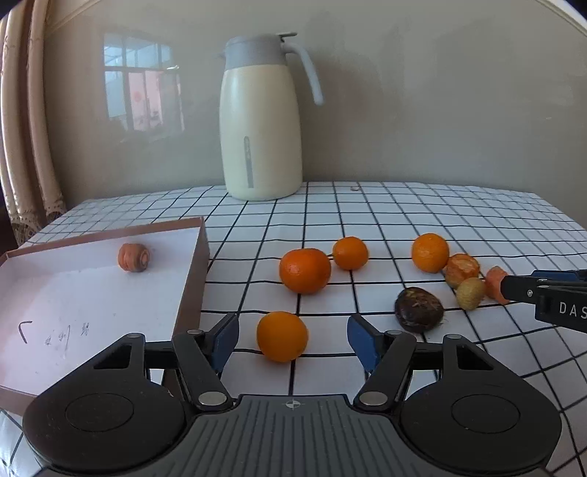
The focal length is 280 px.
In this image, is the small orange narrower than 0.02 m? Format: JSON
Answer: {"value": false}
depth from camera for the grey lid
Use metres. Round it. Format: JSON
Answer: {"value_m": 0.32}
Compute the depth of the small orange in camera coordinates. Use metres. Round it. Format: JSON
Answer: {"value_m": 0.16}
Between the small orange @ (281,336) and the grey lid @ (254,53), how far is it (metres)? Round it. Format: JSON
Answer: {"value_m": 0.39}
